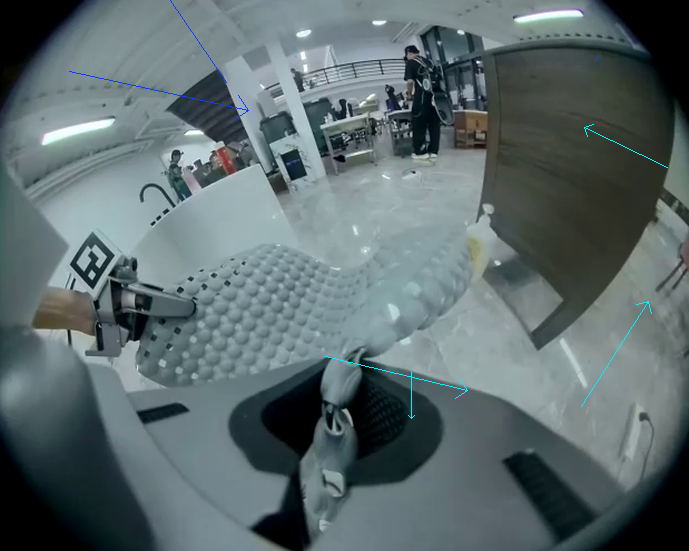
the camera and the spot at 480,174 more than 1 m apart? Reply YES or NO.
YES
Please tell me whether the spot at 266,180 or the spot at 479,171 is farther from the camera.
the spot at 479,171
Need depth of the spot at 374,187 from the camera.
about 1.61 m
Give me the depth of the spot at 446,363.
about 0.42 m
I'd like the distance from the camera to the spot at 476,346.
about 0.42 m
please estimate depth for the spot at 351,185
about 1.88 m
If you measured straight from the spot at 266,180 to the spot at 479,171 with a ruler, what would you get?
about 2.17 m
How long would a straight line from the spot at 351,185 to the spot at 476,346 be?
about 1.99 m
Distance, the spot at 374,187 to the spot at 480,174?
about 1.21 m
